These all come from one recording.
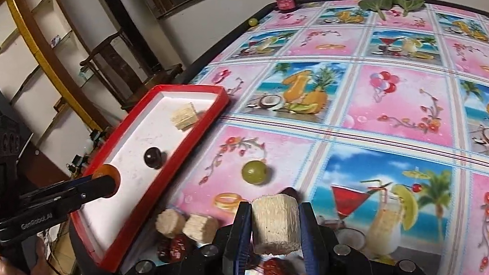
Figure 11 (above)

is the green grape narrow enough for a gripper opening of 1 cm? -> nope
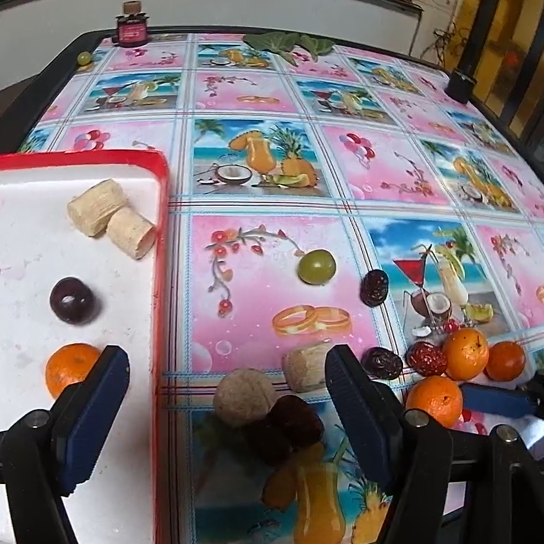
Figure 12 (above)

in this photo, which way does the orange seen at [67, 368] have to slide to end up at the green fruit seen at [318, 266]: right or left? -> right
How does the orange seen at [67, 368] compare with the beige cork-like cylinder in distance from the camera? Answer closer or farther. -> closer
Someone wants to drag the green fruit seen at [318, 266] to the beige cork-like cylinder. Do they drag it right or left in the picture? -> left
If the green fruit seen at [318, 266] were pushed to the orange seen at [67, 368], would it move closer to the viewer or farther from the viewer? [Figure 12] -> closer
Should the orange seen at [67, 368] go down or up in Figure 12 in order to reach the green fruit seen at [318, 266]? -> up
